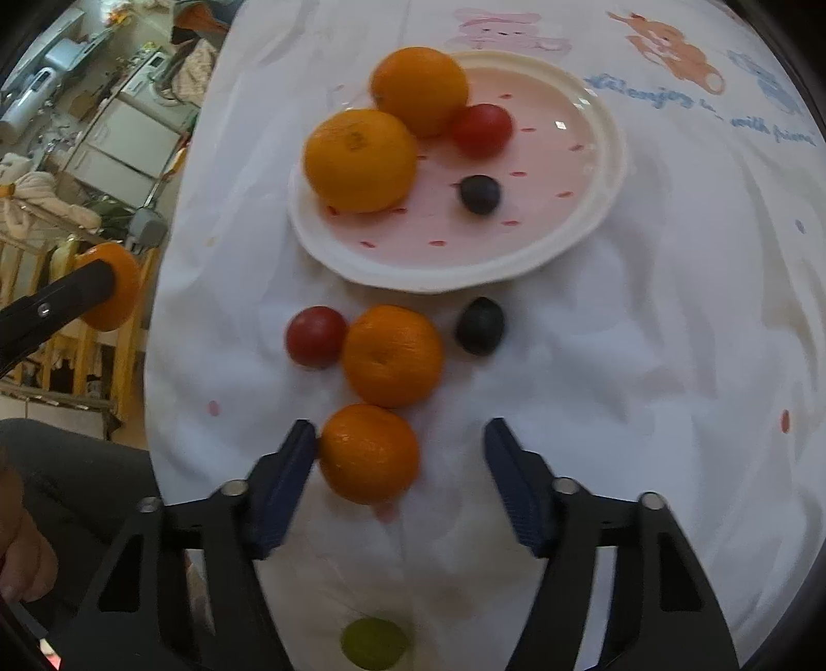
Once the picture is rotated 180 degrees, which would have the smaller top-origin y pixel value, the small orange near (369, 452) or the dark grape near (479, 325)?
Answer:
the small orange
If this image were rotated 180 degrees, on which side of the dark grape near (479, 325) would the red fruit near (316, 336) be, right or left?
Answer:
right
To nest the red fruit near (316, 336) onto the dark grape near (479, 325), which horizontal direction must the red fruit near (316, 336) move as the camera sees it: left or right?
Answer:
right
